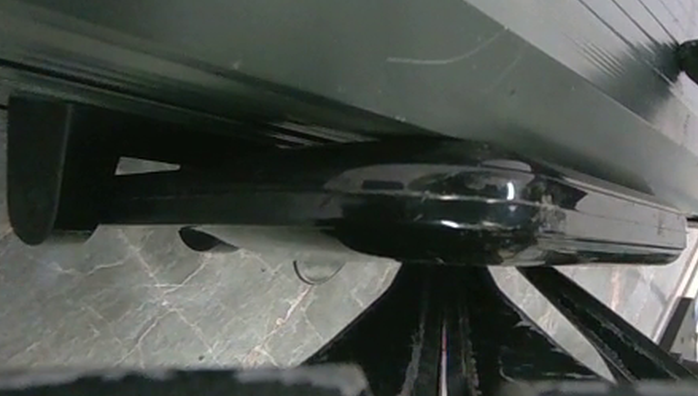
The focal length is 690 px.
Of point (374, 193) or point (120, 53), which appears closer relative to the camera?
point (120, 53)

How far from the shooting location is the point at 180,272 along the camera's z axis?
16.8cm

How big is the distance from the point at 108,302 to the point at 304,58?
10.9 cm

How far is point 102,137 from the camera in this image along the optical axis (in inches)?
3.65

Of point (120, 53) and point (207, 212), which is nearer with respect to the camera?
point (120, 53)

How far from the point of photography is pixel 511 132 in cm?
9.2

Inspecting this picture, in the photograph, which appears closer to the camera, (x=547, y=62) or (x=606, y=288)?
(x=547, y=62)

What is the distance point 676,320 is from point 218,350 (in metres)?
0.48

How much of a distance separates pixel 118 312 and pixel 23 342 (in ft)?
0.06

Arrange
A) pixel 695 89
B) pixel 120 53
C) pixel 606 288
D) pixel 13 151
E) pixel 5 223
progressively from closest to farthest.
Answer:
pixel 120 53
pixel 13 151
pixel 5 223
pixel 695 89
pixel 606 288

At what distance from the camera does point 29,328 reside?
0.14 m

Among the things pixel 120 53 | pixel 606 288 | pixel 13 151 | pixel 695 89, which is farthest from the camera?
pixel 606 288

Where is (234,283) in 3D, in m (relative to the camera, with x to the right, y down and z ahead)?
(-0.028, 0.021, 0.180)

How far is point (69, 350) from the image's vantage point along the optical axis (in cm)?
14.9

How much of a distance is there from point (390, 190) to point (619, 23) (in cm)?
7.2

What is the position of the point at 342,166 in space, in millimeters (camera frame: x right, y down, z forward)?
(0, -4, 79)

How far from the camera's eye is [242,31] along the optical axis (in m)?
0.06

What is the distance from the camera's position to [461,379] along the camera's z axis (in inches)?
2.93

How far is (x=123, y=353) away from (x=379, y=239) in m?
0.10

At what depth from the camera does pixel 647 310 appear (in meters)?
0.48

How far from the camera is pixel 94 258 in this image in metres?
0.15

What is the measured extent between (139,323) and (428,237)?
0.10 m

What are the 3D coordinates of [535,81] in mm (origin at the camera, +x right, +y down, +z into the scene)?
(26, -16, 92)
